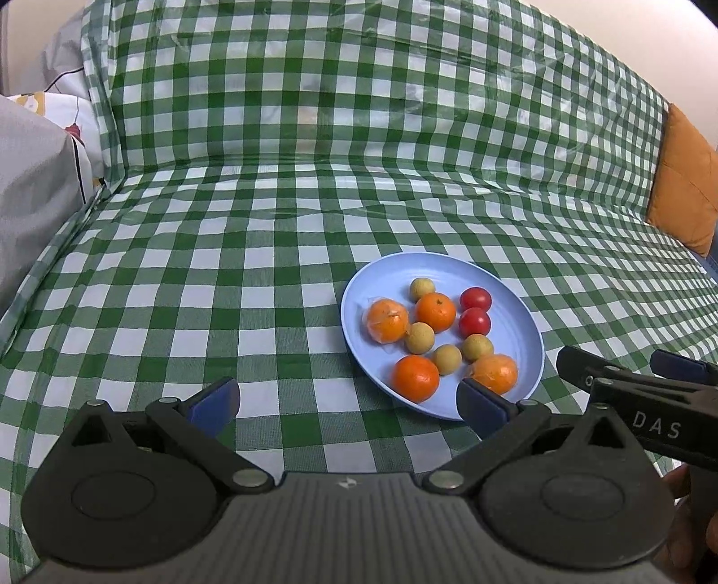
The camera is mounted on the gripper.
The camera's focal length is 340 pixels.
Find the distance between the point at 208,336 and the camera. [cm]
28.1
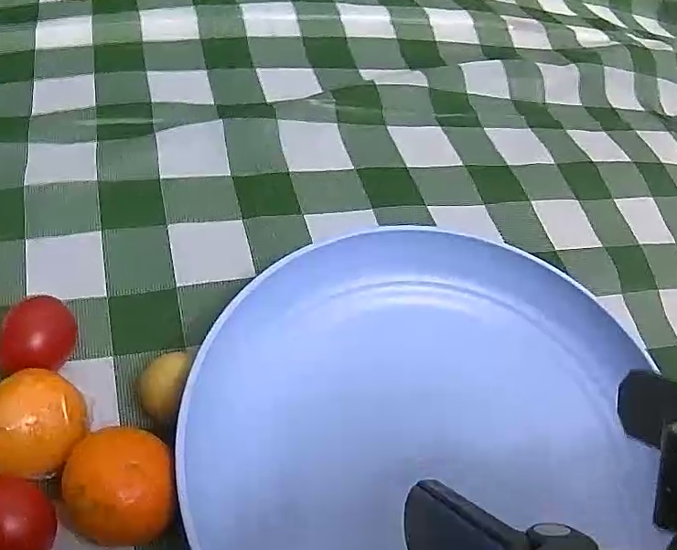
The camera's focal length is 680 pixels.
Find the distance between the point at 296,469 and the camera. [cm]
22.7
